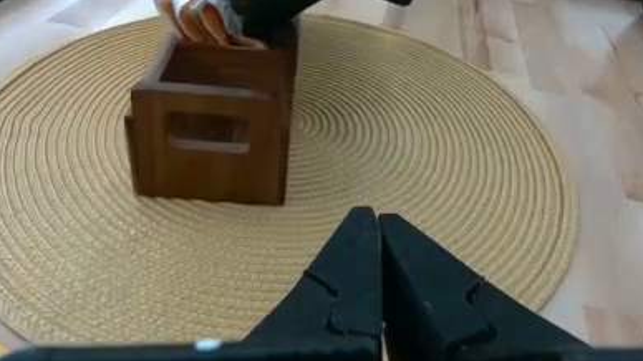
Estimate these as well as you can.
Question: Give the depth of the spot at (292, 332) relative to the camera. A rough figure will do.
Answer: 6 cm.

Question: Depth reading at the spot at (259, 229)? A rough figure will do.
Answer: 28 cm.

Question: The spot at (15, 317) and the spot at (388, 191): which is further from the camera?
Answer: The spot at (388, 191).

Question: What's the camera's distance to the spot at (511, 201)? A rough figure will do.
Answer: 31 cm.

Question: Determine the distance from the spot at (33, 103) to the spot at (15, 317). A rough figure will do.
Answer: 16 cm.

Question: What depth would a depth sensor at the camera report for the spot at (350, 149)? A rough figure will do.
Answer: 33 cm.

